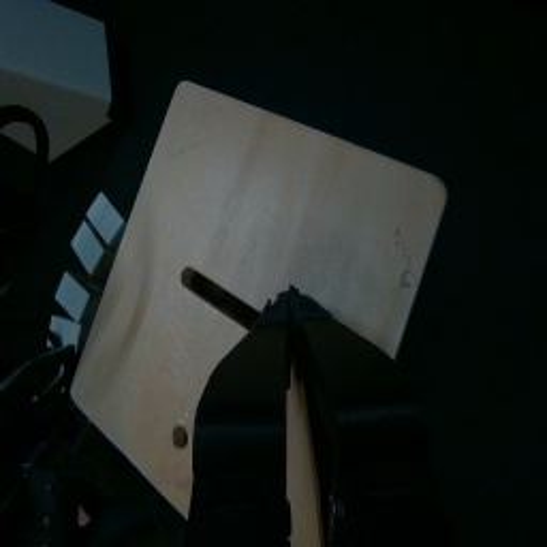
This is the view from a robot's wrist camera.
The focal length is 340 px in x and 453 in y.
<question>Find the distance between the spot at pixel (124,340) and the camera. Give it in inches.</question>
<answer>8.1 inches.</answer>
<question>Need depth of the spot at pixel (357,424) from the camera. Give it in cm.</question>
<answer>7.1 centimeters.</answer>
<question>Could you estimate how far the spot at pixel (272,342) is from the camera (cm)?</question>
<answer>10.1 centimeters.</answer>
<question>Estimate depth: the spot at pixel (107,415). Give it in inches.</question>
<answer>8.0 inches.</answer>
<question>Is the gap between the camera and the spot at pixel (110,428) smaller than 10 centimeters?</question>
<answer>No.</answer>
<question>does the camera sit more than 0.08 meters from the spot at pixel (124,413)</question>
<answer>Yes.</answer>
